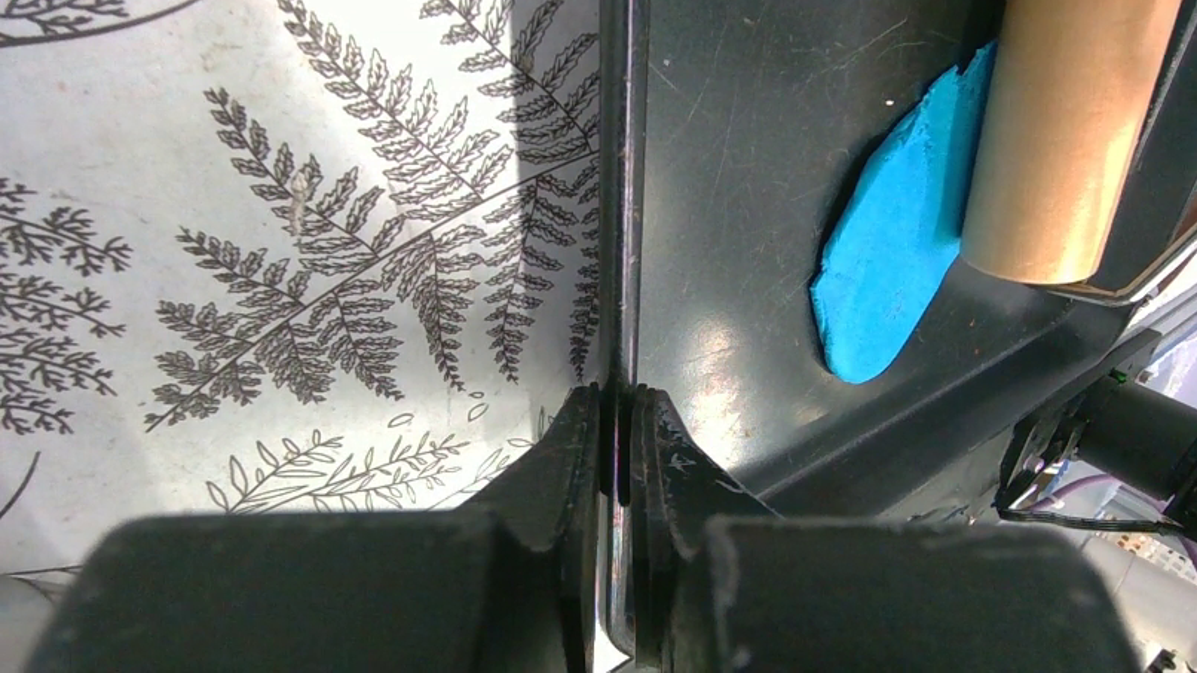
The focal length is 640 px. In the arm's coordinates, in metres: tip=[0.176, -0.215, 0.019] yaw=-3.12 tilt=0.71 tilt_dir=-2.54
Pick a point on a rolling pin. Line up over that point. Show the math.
Rolling pin: pixel (1090, 8)
Spot straight below the gripper: (596, 381)
Gap right in the image ≈ 0.135 m
Gap up in the image ≈ 0.081 m
Image right, in the arm's axes = (cos(yaw), sin(yaw)) = (cos(-3.12), sin(-3.12)) = (-1.000, -0.022)
Image up, in the arm's axes = (-sin(yaw), cos(yaw)) = (0.022, -1.000)
Move = gap right × image right + gap up × image up = 0.135 × (-1.000, -0.022) + 0.081 × (0.022, -1.000) = (-0.133, -0.084) m
Target = tip + move = (0.176, -0.215) + (-0.133, -0.084) = (0.043, -0.299) m
Length of the move = √((-0.133)² + (-0.084)²) = 0.157 m
Lined up to begin with (within 0.02 m)? 0.157 ≥ 0.02, so no
